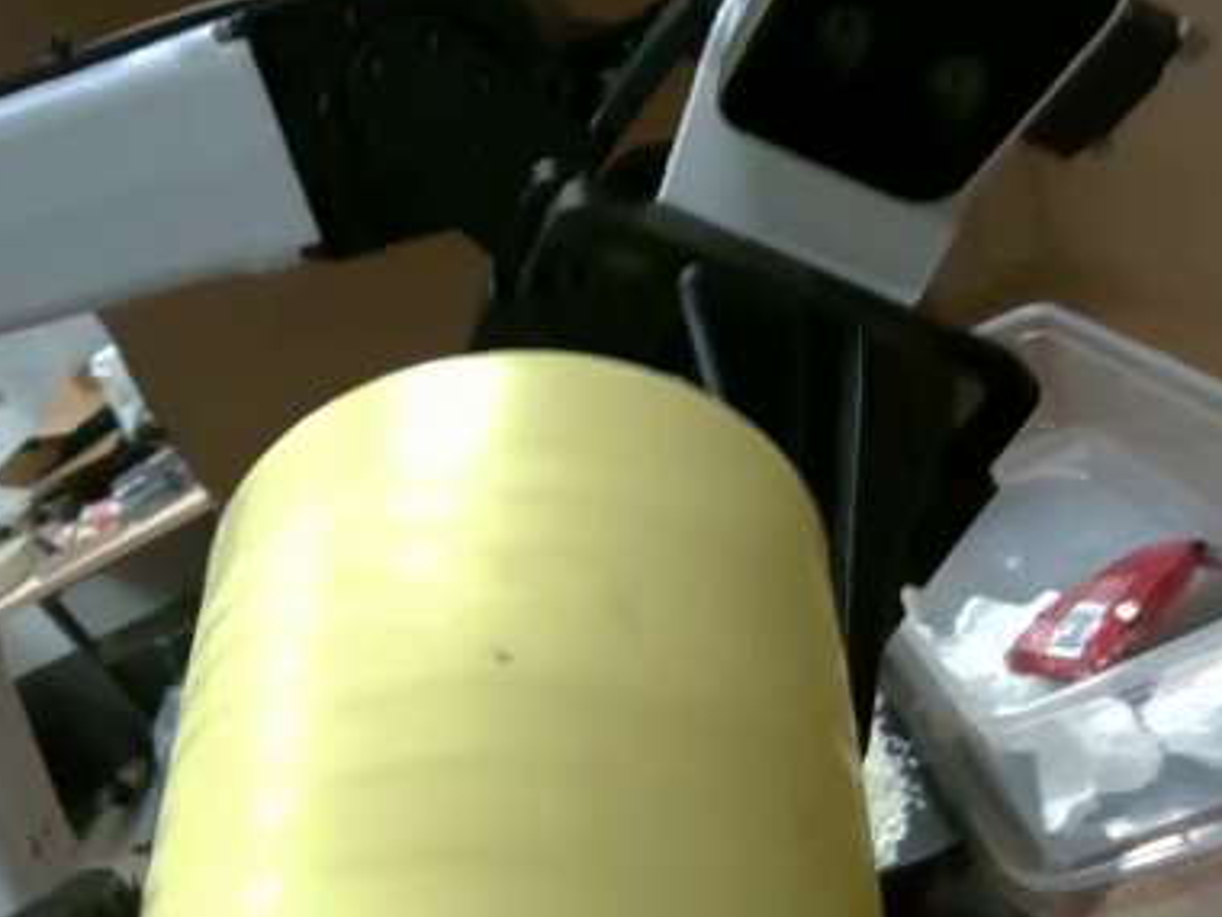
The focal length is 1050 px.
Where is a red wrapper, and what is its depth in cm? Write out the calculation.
Position in the image: (1111, 609)
Edge pixels: (1021, 673), (1208, 554)
Span in pixels = sqrt((1208 - 1021)**2 + (673 - 554)**2) = 222 px
Physical span ~ 10.8 cm
Distance from the camera = focal length * physical span / span in pixels = 1050 * 10.8 / 222 = 51.1 cm
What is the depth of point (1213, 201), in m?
0.655
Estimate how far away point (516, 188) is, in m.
0.233
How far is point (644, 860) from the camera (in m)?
0.074
